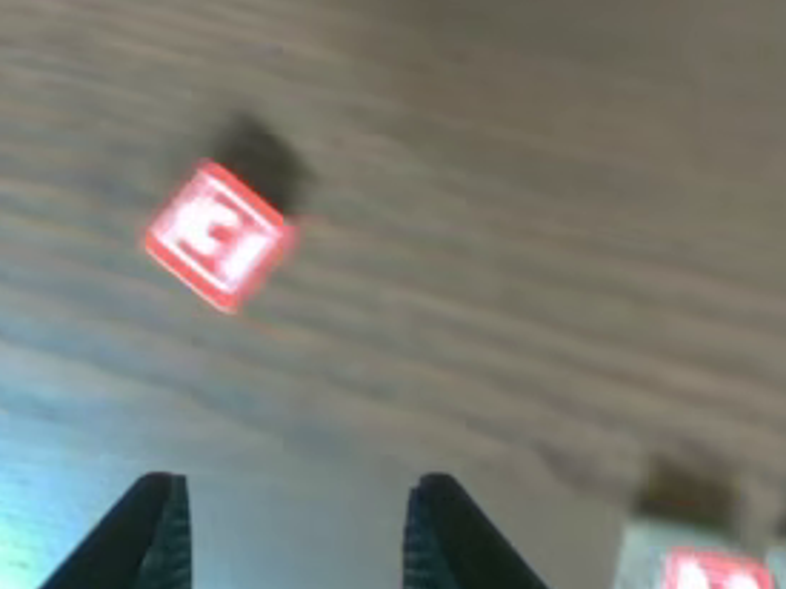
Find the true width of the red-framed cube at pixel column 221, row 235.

around 31 mm

